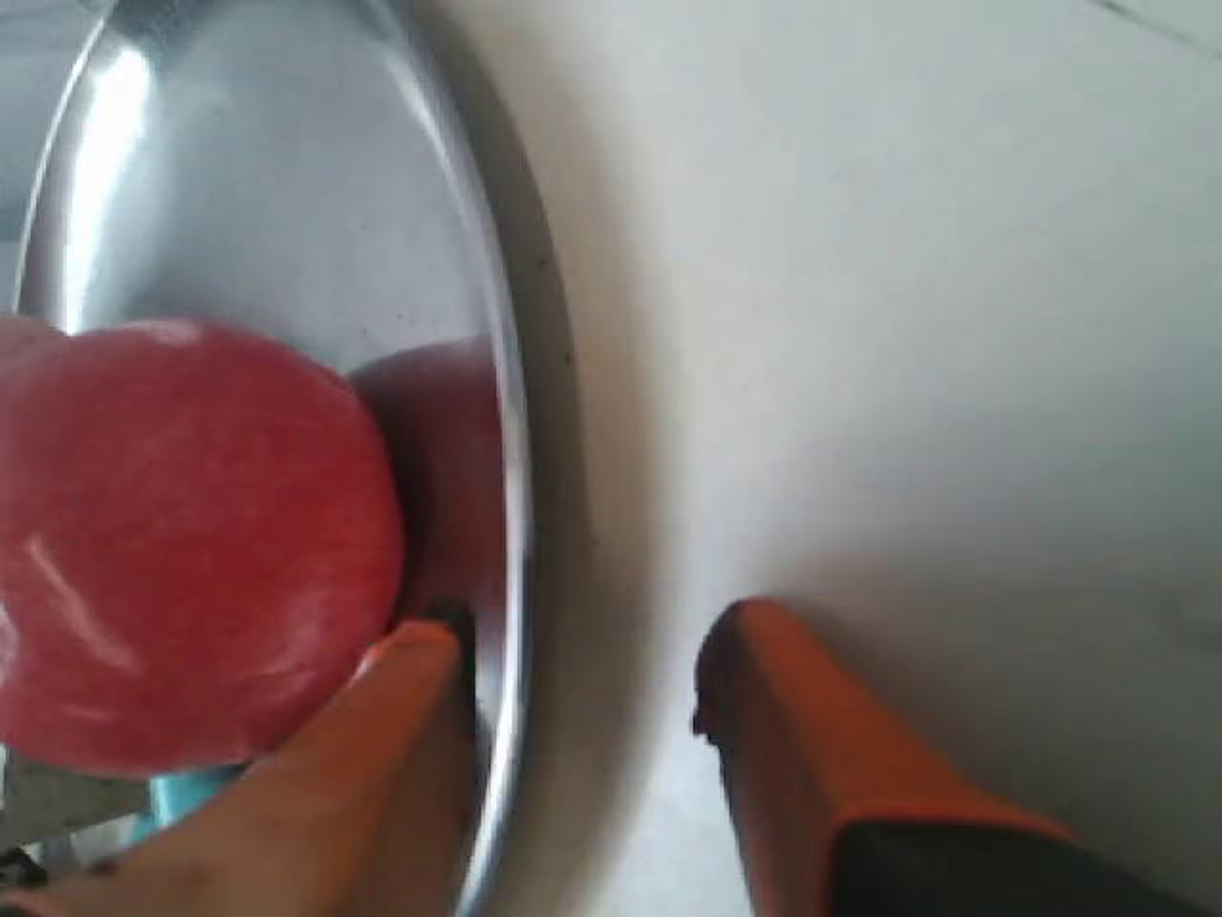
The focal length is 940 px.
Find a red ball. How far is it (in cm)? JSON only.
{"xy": [201, 530], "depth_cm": 13.6}
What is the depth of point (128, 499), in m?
0.131
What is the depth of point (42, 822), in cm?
20.9
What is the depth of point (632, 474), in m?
0.136
